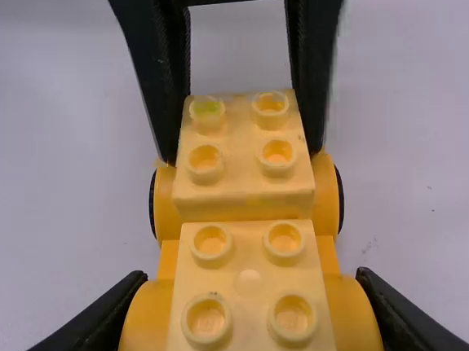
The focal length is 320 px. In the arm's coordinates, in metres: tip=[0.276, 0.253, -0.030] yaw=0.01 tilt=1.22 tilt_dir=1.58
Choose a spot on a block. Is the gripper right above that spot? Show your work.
Block: pixel (250, 301)
Going straight down, the gripper lands at: (249, 287)
Offset right in the image ≈ 0.001 m
Offset up in the image ≈ -0.015 m
Image right, in the arm's axes = (cos(yaw), sin(yaw)) = (cos(0.01), sin(0.01)) = (1.000, 0.010)
Image up, in the arm's axes = (-sin(yaw), cos(yaw)) = (-0.010, 1.000)
Move = offset right · image right + offset up · image up = 0.001 · (1.000, 0.010) + (-0.015) · (-0.010, 1.000) = (0.001, -0.015) m
Target = tip + move = (0.276, 0.253) + (0.001, -0.015) = (0.277, 0.238) m
Distance to move = √(0.001² + (-0.015)²) = 0.015 m
Lined up (within 0.02 m)? 0.015 < 0.02, so yes
